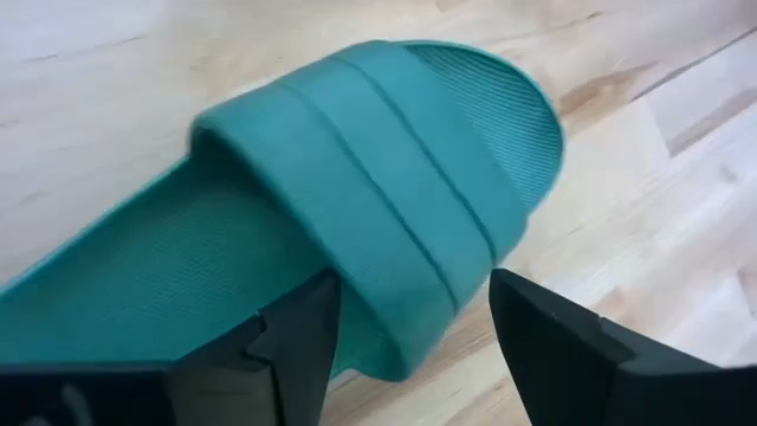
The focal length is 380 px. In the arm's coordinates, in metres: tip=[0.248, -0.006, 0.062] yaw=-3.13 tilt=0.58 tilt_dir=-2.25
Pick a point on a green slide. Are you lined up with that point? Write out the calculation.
Green slide: pixel (371, 167)
Going straight down, the gripper lands at: (413, 283)
Error right in the picture: about -0.012 m
Error up in the picture: about 0.034 m
Picture right, in the arm's axes = (cos(yaw), sin(yaw)) = (cos(-3.13), sin(-3.13)) = (-1.000, -0.012)
Picture up, in the arm's axes = (-sin(yaw), cos(yaw)) = (0.012, -1.000)
Move = error right * picture right + error up * picture up = -0.012 * (-1.000, -0.012) + 0.034 * (0.012, -1.000) = (0.012, -0.034) m
Target = tip + move = (0.248, -0.006) + (0.012, -0.034) = (0.260, -0.040) m
Distance to move = sqrt(0.012^2 + (-0.034)^2) = 0.036 m
Lined up (within 0.02 m)? 0.036 >= 0.02, so no
